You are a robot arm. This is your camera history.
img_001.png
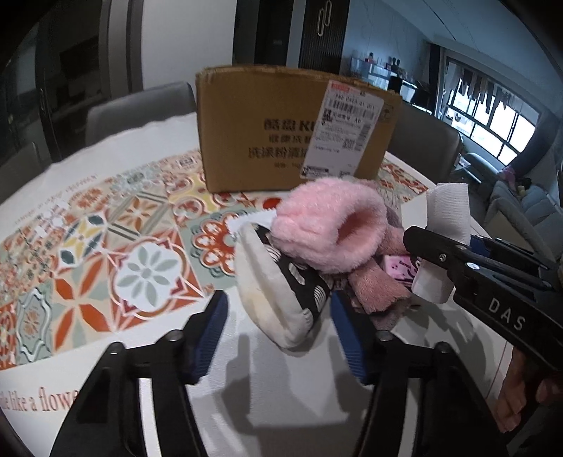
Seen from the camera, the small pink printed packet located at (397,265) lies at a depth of 16.9cm.
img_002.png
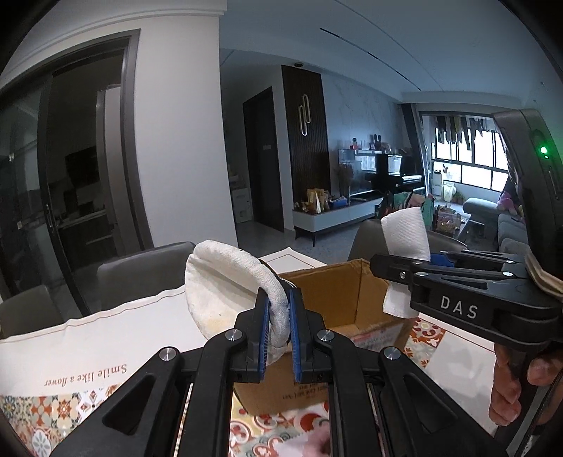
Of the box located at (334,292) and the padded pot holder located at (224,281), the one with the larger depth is the box.
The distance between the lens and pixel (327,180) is 288.8cm.
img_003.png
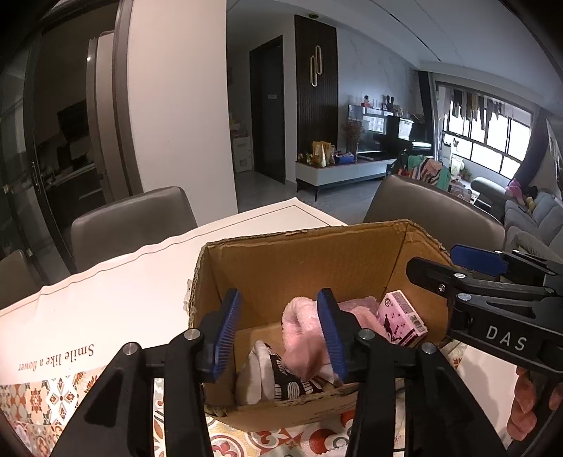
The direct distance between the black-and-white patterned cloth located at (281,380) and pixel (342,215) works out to 210.9cm.
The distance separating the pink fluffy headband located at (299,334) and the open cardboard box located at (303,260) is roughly 7.7cm.
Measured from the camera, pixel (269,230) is 50.0cm away.
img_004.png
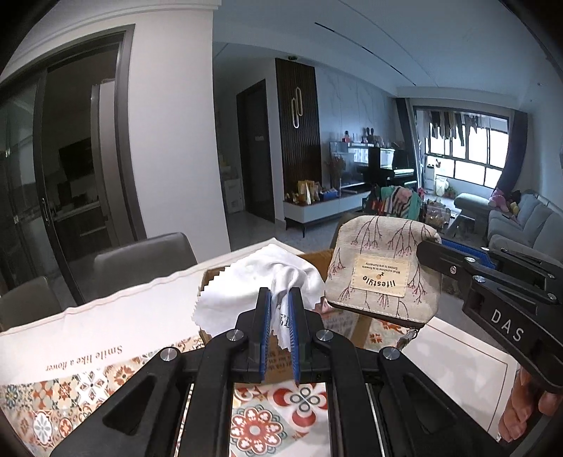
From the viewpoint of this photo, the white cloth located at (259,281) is 12.5cm away.
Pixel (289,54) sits 191.6cm from the camera.
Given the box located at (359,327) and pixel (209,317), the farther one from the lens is the box located at (359,327).
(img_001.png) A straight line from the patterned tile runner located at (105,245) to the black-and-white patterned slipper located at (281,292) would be 20.7cm long.
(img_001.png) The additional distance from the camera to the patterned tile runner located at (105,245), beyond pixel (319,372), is 5.3cm.
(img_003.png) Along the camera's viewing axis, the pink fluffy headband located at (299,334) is 20.5cm out.
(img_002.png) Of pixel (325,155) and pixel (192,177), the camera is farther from pixel (325,155).
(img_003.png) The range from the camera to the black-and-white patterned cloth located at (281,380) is 14.8cm.
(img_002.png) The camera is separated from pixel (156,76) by 89.8cm.
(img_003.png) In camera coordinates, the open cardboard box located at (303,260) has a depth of 21.8cm.
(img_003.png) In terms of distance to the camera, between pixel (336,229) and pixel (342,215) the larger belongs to pixel (342,215).
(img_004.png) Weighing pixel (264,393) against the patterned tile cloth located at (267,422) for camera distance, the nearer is the patterned tile cloth located at (267,422).
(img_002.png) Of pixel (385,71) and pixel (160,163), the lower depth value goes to pixel (160,163).
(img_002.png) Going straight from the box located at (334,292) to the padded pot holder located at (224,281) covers 24.9cm.
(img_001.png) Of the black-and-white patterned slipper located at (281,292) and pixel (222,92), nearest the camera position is the black-and-white patterned slipper located at (281,292).
